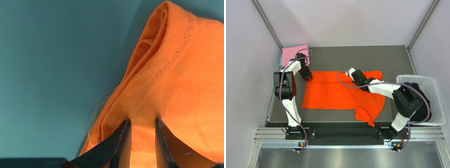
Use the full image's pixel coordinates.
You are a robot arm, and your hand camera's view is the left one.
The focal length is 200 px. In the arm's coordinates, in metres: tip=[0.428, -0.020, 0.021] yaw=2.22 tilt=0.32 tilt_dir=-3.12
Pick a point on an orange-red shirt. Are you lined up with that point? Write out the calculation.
Orange-red shirt: pixel (221, 87)
Going straight down, the gripper lands at: (142, 124)
Error right in the image ≈ 0.057 m
Error up in the image ≈ 0.025 m
Image right, in the arm's axes = (cos(yaw), sin(yaw)) = (cos(2.22), sin(2.22)) = (-0.605, 0.797)
Image up, in the arm's axes = (-sin(yaw), cos(yaw)) = (-0.797, -0.605)
Move = error right · image right + error up · image up = 0.057 · (-0.605, 0.797) + 0.025 · (-0.797, -0.605) = (-0.054, 0.030) m
New position = tip + move = (0.428, -0.020) + (-0.054, 0.030) = (0.374, 0.010) m
Length of the move = √((-0.054)² + 0.030²) = 0.062 m
Lined up (within 0.02 m)? 0.062 ≥ 0.02, so no
